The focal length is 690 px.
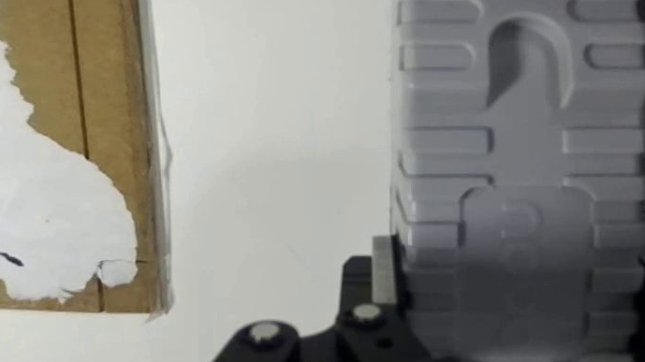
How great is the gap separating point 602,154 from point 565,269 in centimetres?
2.6

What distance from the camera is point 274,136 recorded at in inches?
11.16

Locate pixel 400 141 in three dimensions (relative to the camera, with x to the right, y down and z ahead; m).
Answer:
(0.017, -0.009, 0.147)

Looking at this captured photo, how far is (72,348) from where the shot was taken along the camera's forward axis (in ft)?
1.057

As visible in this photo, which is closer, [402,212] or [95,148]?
[402,212]

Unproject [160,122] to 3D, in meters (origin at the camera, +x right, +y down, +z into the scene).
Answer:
(-0.065, -0.024, 0.288)

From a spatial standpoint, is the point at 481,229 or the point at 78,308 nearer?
the point at 481,229

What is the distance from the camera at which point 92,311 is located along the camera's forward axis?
0.313 m

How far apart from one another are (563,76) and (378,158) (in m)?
0.144

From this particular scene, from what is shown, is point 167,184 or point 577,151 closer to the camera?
point 577,151

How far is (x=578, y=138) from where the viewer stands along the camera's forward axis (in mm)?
140

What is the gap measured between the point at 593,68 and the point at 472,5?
0.029m

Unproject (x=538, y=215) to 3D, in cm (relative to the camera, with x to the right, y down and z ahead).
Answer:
(4.7, 0.7, 14.2)

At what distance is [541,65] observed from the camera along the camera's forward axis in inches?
5.55

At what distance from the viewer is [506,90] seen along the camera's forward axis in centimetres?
14.1

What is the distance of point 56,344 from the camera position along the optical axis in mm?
323

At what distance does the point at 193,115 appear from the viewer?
285 millimetres

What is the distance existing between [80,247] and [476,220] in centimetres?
21.1

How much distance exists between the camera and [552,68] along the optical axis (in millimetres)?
141

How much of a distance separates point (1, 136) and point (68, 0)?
0.064 metres

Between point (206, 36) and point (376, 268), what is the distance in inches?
6.42
